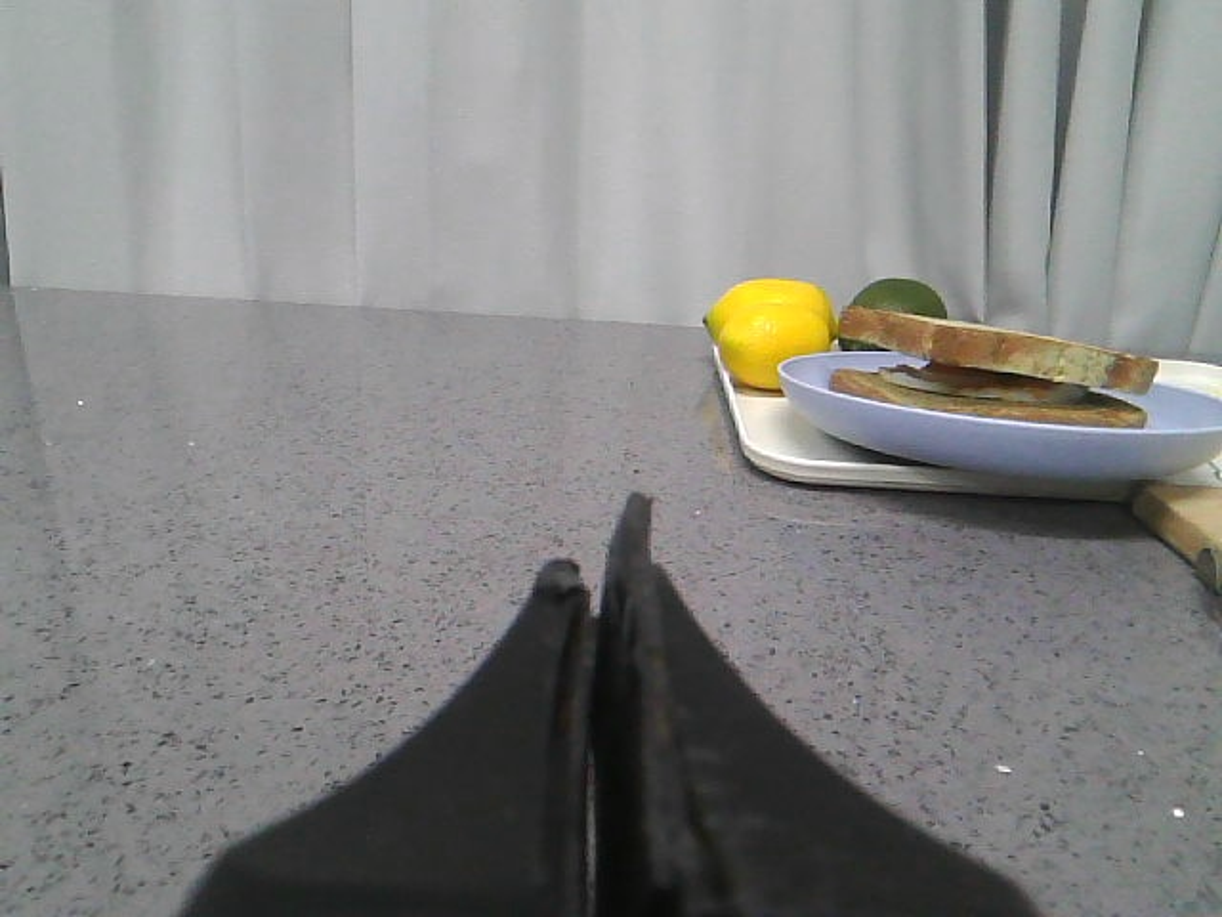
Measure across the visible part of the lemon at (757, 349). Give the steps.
Real size ≈ 6.4 cm
Edges: (729, 373), (808, 309)
Size in pixels = √((808 − 729)² + (373 − 309)²) = 102 px
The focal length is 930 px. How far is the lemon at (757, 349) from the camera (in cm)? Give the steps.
Distance = focal length × real size ÷ size in pixels = 930 × 6.4 ÷ 102 = 58.4 cm
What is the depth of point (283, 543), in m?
0.37
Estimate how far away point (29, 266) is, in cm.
78.8
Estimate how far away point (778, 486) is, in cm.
45.4
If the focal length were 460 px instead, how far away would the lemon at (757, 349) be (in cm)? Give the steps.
Distance = focal length × real size ÷ size in pixels = 460 × 6.4 ÷ 102 = 28.9 cm
